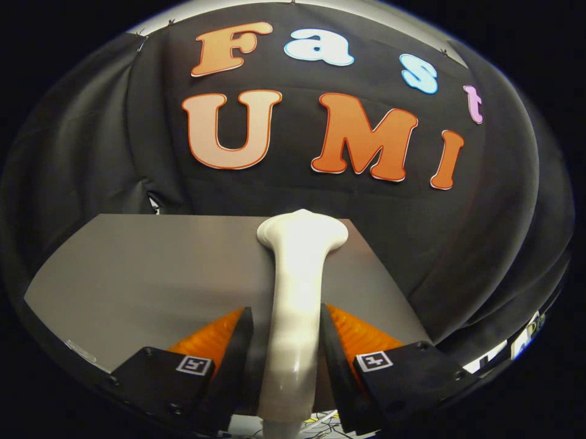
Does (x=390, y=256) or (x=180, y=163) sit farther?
(x=390, y=256)

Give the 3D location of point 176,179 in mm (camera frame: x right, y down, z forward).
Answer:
(-461, -189, 689)

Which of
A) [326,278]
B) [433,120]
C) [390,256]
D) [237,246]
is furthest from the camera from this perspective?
[390,256]

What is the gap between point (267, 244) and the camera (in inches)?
8.45

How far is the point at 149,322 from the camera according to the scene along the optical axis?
11.2 cm

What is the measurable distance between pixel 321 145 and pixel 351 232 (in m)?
0.462

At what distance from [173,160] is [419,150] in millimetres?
951

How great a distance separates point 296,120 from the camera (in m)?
0.585

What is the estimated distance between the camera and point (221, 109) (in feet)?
1.775

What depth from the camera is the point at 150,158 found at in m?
0.602

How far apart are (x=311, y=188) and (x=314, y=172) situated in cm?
6.8

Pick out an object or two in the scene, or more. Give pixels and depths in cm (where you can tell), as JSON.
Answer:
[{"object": "grey bench", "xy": [146, 274], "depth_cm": 16.2}, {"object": "white garment steamer", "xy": [298, 274]}]

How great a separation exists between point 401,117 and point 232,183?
2.273 ft

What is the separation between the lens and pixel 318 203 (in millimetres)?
740

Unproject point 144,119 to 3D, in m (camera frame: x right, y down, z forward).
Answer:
(-0.553, -0.450, 0.505)

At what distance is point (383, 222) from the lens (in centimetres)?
78.2

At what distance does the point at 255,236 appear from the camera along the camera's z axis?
0.252 metres

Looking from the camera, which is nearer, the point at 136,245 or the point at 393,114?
the point at 136,245
